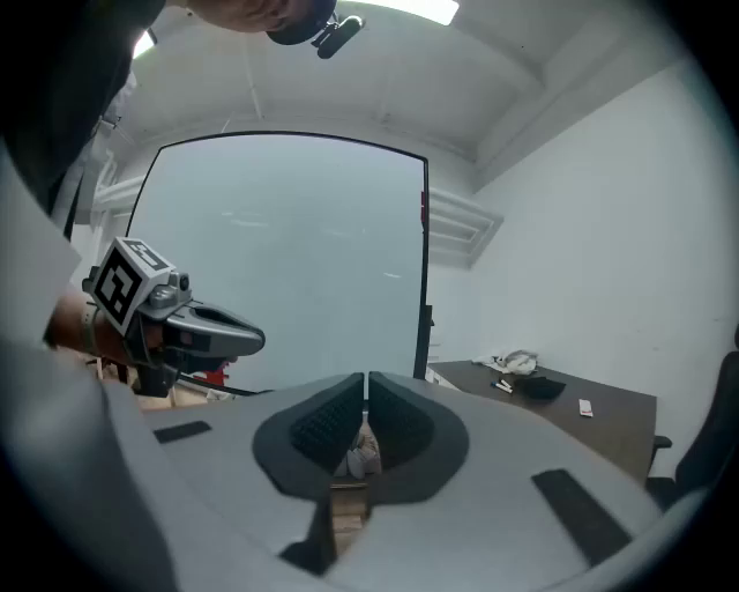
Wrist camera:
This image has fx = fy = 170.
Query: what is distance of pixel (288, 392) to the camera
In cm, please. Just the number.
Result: 7.3
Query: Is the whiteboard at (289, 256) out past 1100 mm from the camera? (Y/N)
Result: N
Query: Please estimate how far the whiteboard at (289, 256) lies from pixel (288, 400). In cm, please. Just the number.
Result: 48.3
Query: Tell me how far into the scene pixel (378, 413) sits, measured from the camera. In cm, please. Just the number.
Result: 9.6
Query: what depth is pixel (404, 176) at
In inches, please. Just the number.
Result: 21.8
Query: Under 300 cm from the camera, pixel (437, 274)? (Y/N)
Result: Y
